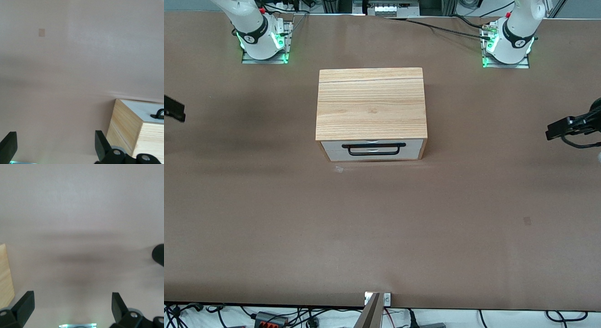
Operator: Along the approach vector, what's the offset from the TCP to the box @ (128, 126)? Roughly is fine. Tell me briefly.
Robot: 12 inches.
Operator: Which way must you shift to be aligned with the box @ (128, 126): left or right? Answer in a sentence.
Robot: That's right.
